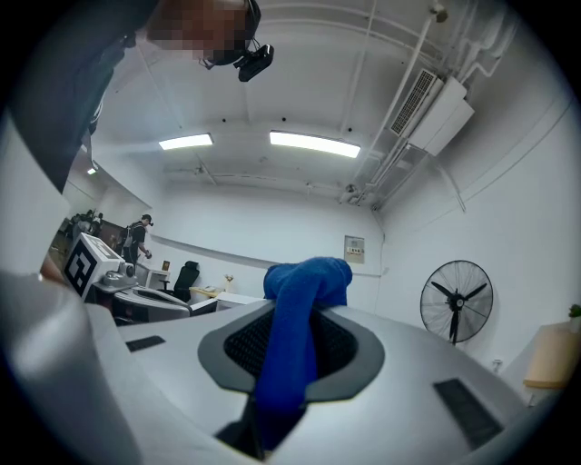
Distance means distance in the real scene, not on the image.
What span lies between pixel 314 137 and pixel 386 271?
2.66 meters

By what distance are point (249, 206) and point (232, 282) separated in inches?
64.97

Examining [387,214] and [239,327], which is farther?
[387,214]

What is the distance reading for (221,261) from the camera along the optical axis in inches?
103.42

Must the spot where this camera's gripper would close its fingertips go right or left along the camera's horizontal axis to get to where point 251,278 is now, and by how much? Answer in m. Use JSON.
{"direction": "left", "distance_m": 0.775}

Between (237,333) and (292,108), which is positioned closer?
(237,333)

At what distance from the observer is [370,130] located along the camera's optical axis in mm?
1691

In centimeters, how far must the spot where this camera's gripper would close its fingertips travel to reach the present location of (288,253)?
254.6

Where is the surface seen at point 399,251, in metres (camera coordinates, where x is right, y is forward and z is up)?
(1.943, 2.102, -0.330)

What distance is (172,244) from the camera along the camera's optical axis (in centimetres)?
272.7

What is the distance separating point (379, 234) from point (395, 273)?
989 millimetres

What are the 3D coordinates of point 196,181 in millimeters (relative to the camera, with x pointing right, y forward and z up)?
(-2598, 3160, 1403)

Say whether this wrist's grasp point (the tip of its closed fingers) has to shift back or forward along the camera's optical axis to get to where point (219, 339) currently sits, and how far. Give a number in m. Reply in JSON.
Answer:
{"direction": "back", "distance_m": 0.055}

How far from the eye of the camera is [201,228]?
9.120 feet

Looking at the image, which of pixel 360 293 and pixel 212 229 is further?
pixel 212 229

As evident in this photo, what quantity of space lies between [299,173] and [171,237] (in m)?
3.36

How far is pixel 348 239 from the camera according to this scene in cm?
273.8

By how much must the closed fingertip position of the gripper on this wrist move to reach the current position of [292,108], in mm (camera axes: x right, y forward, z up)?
(14, 1553, 1936)

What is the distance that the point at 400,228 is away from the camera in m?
2.18

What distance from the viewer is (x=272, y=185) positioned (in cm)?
299.9

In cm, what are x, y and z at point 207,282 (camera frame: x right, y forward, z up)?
(-174.8, 247.8, -103.3)

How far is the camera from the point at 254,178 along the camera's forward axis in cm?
285.7

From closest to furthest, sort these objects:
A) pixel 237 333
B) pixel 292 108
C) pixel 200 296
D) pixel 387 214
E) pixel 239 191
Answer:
pixel 237 333 → pixel 292 108 → pixel 200 296 → pixel 387 214 → pixel 239 191

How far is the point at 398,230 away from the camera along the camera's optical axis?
2230 mm

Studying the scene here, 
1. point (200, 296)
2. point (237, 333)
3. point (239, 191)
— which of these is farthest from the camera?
point (239, 191)

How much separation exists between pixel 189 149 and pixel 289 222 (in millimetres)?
2841

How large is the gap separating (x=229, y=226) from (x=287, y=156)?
1872 millimetres
